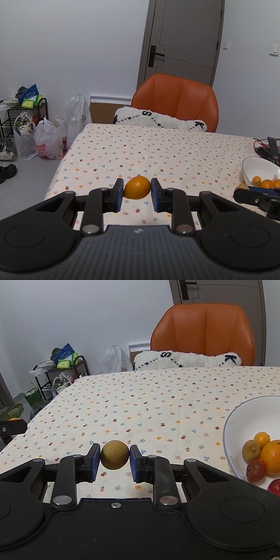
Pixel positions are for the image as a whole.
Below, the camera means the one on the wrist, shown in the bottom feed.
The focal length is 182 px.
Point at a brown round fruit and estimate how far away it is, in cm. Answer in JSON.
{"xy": [114, 454], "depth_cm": 12.6}
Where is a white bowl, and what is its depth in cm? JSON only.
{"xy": [232, 422], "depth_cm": 19.7}
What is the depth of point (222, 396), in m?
0.306
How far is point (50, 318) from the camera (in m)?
1.759
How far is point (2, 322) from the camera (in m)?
1.957
